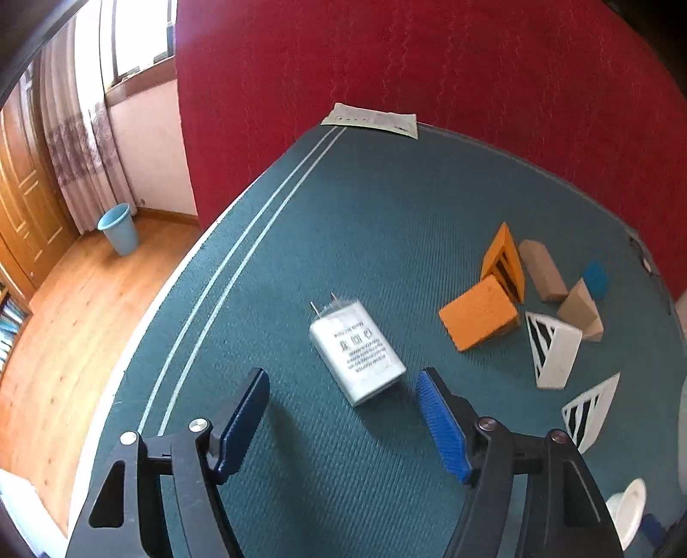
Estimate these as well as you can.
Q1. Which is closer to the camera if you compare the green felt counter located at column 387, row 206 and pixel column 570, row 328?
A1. pixel column 570, row 328

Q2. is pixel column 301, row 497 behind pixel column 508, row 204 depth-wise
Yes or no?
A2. no

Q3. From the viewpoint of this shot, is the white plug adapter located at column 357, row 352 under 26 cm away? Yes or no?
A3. yes

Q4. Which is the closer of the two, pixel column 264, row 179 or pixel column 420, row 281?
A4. pixel column 420, row 281

